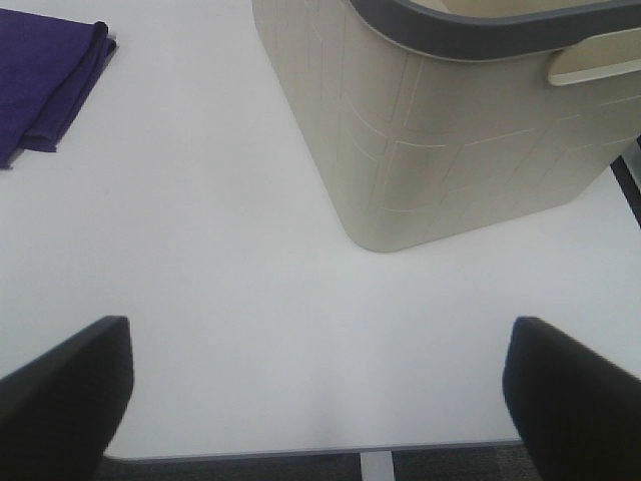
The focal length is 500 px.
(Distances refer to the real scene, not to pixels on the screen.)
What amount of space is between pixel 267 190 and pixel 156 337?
14.4 cm

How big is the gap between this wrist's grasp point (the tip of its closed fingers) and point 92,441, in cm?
5.1

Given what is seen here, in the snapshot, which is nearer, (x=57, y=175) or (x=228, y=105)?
(x=57, y=175)

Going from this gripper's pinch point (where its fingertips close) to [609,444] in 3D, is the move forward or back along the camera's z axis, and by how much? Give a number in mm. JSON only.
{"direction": "back", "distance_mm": 35}

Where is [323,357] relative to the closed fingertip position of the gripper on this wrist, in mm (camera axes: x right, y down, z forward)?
(1, 60, 221)

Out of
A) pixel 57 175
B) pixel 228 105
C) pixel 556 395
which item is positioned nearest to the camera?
pixel 556 395

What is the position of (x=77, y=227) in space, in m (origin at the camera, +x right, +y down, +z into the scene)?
(-0.184, 0.004, 0.383)

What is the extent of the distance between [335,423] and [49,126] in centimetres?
33.3

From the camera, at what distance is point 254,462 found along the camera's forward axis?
30.5 cm

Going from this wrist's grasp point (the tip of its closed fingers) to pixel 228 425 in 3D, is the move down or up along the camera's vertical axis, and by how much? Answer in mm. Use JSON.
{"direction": "down", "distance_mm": 95}

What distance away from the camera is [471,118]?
0.829 feet

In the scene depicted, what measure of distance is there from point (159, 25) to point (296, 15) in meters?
0.241

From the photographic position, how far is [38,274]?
360 millimetres

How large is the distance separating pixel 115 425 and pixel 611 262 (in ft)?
1.310

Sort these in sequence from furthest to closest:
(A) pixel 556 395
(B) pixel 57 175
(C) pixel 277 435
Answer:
(B) pixel 57 175
(C) pixel 277 435
(A) pixel 556 395

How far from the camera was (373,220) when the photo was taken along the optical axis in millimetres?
346

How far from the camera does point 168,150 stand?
1.410 feet

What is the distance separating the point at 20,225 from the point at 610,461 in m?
0.405

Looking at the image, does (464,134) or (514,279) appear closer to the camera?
(464,134)

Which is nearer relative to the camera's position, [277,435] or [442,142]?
[442,142]

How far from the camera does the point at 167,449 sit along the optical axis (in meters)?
0.305

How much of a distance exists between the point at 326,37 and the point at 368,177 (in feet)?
0.280

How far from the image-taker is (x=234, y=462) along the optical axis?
30.5cm

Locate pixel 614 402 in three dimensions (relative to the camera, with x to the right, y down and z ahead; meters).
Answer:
(0.049, 0.030, 0.084)

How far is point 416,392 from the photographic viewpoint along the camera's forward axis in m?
0.333

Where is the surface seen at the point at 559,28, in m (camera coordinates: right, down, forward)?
(0.098, -0.080, 0.208)

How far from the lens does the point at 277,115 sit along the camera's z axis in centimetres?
46.1
